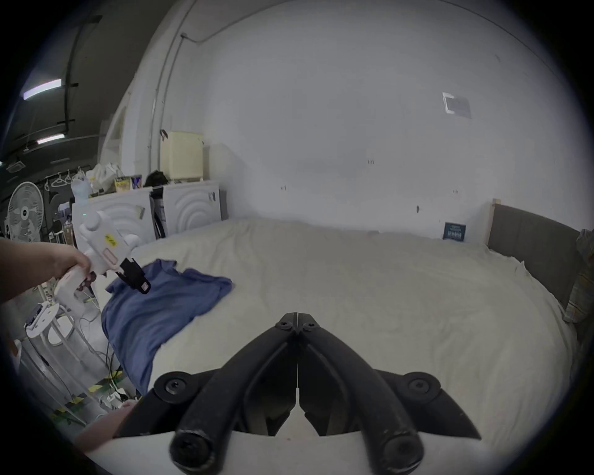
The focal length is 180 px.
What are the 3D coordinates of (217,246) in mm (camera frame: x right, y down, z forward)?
(-370, 38, 763)

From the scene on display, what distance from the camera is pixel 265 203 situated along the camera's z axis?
55.95 inches

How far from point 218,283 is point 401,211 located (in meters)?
1.103

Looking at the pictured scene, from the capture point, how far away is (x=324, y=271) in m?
0.552

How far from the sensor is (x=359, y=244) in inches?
31.70

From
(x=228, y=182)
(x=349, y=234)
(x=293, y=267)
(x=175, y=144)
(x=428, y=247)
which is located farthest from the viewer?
(x=228, y=182)

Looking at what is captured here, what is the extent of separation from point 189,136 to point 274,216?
1.095m

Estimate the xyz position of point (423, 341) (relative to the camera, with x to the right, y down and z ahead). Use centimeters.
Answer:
(25.8, 21.2, 25.8)

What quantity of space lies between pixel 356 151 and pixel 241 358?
1.226 meters

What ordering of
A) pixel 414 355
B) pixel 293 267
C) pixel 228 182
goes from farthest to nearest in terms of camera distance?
pixel 228 182, pixel 293 267, pixel 414 355

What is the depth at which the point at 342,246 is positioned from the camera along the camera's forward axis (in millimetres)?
775

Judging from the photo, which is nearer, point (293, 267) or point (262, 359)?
point (262, 359)

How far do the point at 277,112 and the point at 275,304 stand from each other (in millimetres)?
1384

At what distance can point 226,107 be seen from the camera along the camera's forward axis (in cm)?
132.5

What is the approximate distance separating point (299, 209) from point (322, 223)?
0.207 meters

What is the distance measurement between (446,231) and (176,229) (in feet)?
6.146

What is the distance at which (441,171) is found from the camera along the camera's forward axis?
0.824 m

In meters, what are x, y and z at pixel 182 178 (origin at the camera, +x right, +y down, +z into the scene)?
(-1.008, -0.520, 1.274)

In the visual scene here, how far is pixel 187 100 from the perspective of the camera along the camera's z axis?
4.985 feet

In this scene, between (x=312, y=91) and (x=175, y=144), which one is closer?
(x=312, y=91)

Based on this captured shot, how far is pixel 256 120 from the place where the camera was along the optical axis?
125.4 cm

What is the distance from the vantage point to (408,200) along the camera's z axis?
974mm
